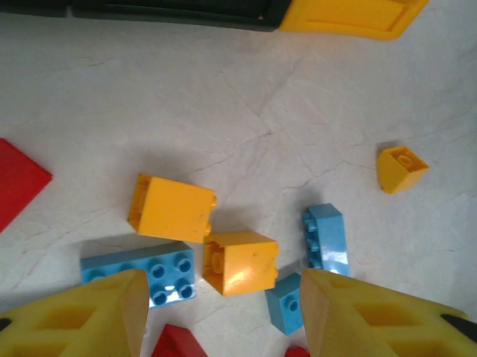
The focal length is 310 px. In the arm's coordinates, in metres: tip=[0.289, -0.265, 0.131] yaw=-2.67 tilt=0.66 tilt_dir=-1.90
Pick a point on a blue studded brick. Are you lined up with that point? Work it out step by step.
Blue studded brick: at (157, 271)
Spot straight below the gripper: (148, 234)
Offset right in the picture ≈ 0.008 m
Offset up in the picture ≈ -0.026 m
Picture right, in the arm's axes = (cos(yaw), sin(yaw)) = (cos(-2.67), sin(-2.67)) = (-0.891, -0.454)
Picture up, in the arm's axes = (-sin(yaw), cos(yaw)) = (0.454, -0.891)
Move = offset right × picture right + offset up × picture up = 0.008 × (-0.891, -0.454) + (-0.026) × (0.454, -0.891) = (-0.019, 0.020) m
New position = tip + move = (0.289, -0.265) + (-0.019, 0.020) = (0.270, -0.245) m
Distance to move = √((-0.019)² + 0.020²) = 0.028 m
Lined up (within 0.02 m)? 0.028 ≥ 0.02, so no
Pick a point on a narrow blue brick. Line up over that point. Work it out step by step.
Narrow blue brick: at (326, 238)
Spot straight below the gripper: (148, 234)
Offset right in the picture ≈ 0.130 m
Offset up in the picture ≈ -0.018 m
Picture right, in the arm's axes = (cos(yaw), sin(yaw)) = (cos(-2.67), sin(-2.67)) = (-0.891, -0.454)
Picture up, in the arm's axes = (-sin(yaw), cos(yaw)) = (0.454, -0.891)
Move = offset right × picture right + offset up × picture up = 0.130 × (-0.891, -0.454) + (-0.018) × (0.454, -0.891) = (-0.124, -0.043) m
New position = tip + move = (0.289, -0.265) + (-0.124, -0.043) = (0.165, -0.308) m
Distance to move = √((-0.124)² + (-0.043)²) = 0.131 m
Lined up before the move (within 0.02 m)? 0.131 ≥ 0.02, so no
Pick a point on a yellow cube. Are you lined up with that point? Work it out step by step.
Yellow cube: at (240, 262)
Spot straight below the gripper: (148, 234)
Offset right in the picture ≈ 0.056 m
Offset up in the picture ≈ -0.024 m
Picture right, in the arm's axes = (cos(yaw), sin(yaw)) = (cos(-2.67), sin(-2.67)) = (-0.891, -0.454)
Picture up, in the arm's axes = (-sin(yaw), cos(yaw)) = (0.454, -0.891)
Move = offset right × picture right + offset up × picture up = 0.056 × (-0.891, -0.454) + (-0.024) × (0.454, -0.891) = (-0.061, -0.004) m
New position = tip + move = (0.289, -0.265) + (-0.061, -0.004) = (0.228, -0.269) m
Distance to move = √((-0.061)² + (-0.004)²) = 0.061 m
Lined up (within 0.02 m)? 0.061 ≥ 0.02, so no
